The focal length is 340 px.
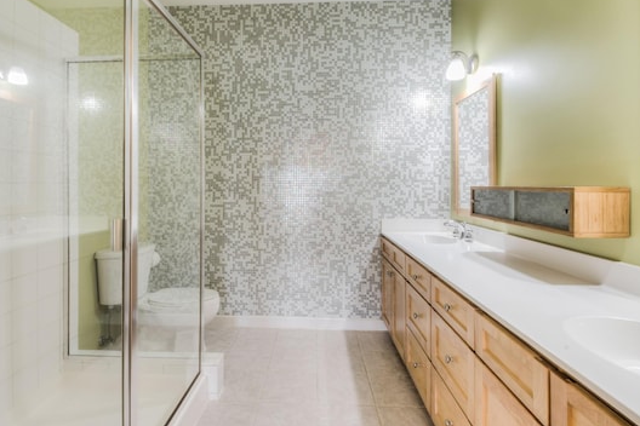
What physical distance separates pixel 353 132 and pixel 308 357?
171cm

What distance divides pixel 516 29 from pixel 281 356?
2462mm

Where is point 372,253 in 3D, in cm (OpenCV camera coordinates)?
(42, 33, 282)

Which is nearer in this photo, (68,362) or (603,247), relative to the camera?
(603,247)

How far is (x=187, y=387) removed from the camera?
173cm

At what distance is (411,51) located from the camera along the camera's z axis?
2.74 m

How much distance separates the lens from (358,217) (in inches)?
110

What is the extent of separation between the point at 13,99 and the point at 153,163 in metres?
0.66

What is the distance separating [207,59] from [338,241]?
1838 mm

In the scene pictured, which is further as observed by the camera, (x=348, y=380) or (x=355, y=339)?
(x=355, y=339)

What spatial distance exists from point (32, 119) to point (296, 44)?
74.5 inches

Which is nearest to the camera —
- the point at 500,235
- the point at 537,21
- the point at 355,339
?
the point at 537,21

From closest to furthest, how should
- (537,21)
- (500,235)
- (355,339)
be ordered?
(537,21) < (500,235) < (355,339)

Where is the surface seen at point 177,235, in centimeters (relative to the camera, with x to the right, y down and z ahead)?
(-89, 14, 212)

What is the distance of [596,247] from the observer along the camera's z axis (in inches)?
56.2

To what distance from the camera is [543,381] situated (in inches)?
31.8

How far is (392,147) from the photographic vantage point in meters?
2.77

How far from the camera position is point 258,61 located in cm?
274

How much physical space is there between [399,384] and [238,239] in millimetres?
1572

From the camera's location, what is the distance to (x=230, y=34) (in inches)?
108

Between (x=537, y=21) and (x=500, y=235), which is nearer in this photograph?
(x=537, y=21)

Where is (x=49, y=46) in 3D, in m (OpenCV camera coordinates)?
(-1.36, -0.83, 1.64)

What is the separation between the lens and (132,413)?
128 centimetres
